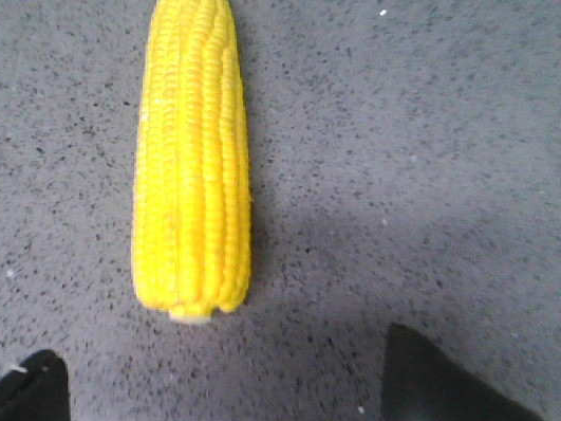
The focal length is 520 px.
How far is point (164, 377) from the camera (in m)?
0.23
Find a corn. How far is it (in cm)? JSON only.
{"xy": [191, 235], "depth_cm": 20.5}
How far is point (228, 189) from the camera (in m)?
0.22
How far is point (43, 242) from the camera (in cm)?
25.0
